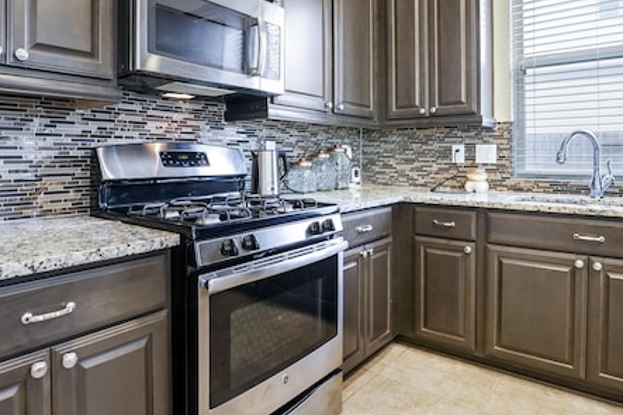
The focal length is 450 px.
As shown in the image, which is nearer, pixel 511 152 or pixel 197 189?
pixel 197 189

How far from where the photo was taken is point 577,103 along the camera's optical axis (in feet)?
8.70

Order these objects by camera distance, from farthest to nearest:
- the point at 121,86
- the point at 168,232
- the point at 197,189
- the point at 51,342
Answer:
the point at 197,189 → the point at 121,86 → the point at 168,232 → the point at 51,342

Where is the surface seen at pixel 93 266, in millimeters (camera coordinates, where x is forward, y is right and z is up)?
(1152, -565, -152)

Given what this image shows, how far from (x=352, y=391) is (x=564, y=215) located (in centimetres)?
128

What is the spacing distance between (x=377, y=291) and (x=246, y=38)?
4.68 feet

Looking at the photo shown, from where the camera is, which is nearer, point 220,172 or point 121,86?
point 121,86

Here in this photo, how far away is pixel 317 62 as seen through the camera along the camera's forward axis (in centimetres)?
242

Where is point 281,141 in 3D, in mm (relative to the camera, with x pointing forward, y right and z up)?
(2707, -182, 402)

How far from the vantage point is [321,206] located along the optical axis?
189 centimetres

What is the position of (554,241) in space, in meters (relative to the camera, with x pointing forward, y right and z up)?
(2.19, 1.13, -0.15)

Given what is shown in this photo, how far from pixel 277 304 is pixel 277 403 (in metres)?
0.35

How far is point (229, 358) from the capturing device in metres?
1.46

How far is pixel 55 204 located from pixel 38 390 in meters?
0.80

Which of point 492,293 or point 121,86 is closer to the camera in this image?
point 121,86

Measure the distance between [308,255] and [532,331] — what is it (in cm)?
128

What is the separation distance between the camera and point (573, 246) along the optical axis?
2.15 metres

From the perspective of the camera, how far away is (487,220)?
2.36m

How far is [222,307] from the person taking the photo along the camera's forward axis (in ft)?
4.63

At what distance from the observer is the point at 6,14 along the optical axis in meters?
1.19

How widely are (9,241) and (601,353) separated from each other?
2370mm

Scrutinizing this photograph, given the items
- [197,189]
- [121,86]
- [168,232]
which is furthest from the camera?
[197,189]

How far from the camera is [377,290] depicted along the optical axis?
7.98ft
